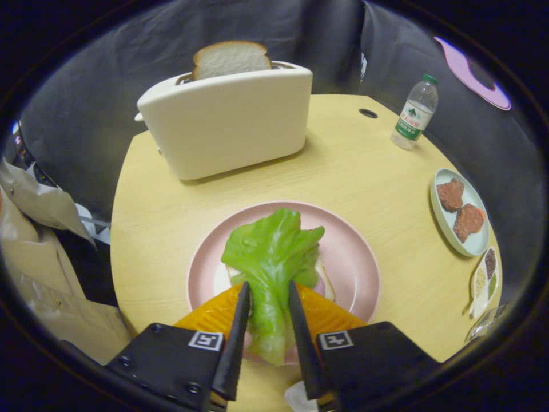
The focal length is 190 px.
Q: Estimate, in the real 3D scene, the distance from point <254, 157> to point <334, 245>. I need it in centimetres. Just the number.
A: 17.2
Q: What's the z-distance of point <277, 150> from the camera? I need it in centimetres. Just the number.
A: 26.3
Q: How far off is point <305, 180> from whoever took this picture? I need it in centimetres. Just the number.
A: 26.9
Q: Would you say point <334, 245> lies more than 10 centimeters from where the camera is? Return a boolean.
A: True
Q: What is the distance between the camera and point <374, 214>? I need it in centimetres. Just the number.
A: 23.9
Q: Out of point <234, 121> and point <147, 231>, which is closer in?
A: point <234, 121>
